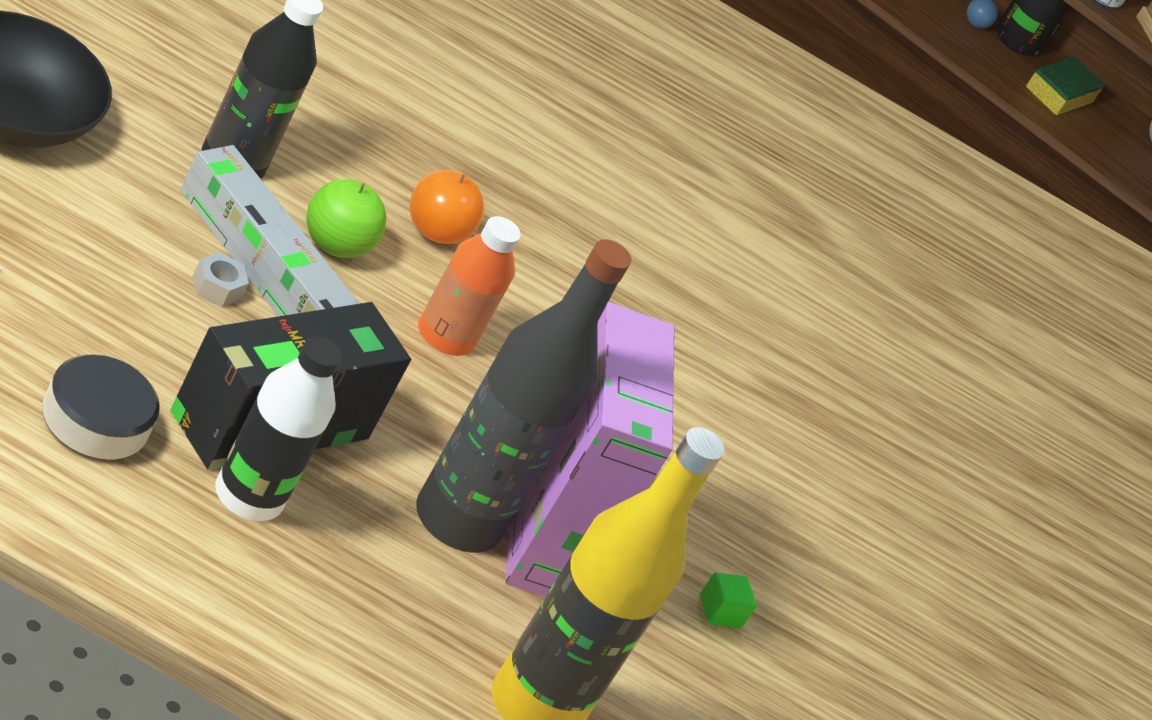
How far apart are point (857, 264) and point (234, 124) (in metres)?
0.663

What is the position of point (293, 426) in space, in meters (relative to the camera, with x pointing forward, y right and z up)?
(2.220, -0.211, -0.049)

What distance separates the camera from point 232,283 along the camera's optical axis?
243.8 centimetres

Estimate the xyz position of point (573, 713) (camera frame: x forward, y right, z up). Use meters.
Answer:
(2.232, -0.002, -0.265)

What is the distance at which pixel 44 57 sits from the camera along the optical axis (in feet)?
8.342

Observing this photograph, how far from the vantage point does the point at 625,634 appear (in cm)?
217.3

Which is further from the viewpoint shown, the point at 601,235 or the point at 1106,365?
the point at 1106,365

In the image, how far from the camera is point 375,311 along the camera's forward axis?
2.367 m

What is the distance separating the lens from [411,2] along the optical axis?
2863mm

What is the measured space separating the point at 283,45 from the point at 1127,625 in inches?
35.58

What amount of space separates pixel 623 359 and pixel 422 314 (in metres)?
0.284

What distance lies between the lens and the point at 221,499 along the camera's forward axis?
2287mm

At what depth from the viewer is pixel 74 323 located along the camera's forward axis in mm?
2359

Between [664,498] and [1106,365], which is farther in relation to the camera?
[1106,365]

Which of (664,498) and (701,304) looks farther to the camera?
(701,304)

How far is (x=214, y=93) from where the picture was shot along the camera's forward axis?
8.657 feet

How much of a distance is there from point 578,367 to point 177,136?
0.520 m
